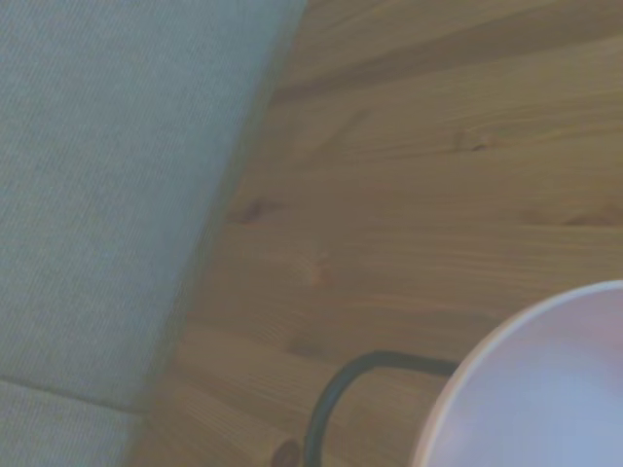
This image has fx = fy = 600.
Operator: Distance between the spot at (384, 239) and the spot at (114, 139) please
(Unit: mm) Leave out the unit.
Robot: 327
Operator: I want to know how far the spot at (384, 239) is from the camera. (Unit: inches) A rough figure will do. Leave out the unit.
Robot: 15
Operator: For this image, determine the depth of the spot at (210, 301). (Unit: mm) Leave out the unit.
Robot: 505
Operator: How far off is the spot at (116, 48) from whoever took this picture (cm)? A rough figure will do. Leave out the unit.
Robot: 58
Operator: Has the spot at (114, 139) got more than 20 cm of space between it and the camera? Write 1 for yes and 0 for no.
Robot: 1
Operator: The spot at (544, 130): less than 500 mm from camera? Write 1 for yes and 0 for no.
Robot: 1
